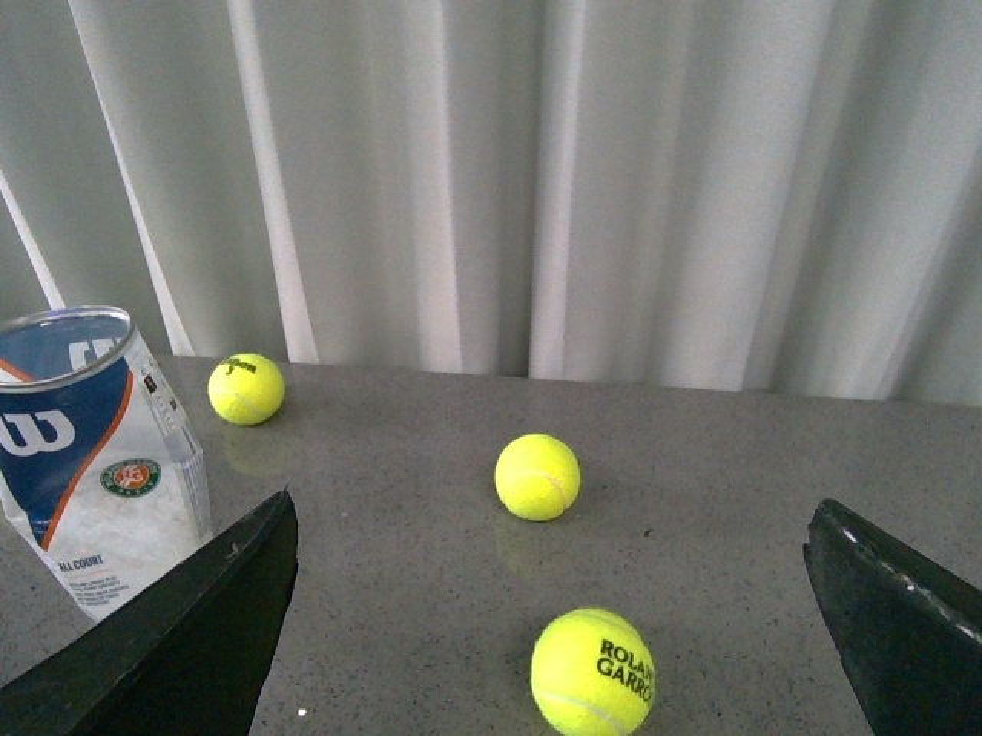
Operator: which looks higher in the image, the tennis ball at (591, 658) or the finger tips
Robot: In the image, the finger tips appear higher than the tennis ball at (591, 658).
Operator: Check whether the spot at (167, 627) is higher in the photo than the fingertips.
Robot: No.
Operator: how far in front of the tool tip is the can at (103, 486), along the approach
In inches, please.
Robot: Still 6.2 inches.
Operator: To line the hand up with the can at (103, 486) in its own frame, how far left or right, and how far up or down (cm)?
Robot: It's 20.2 centimetres to the left and 12.9 centimetres down in the gripper's frame.
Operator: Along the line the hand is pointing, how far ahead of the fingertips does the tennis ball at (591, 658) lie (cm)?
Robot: Roughly 12.0 centimetres.
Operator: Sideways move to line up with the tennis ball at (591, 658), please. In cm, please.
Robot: Best guess: 4.2 centimetres to the right.
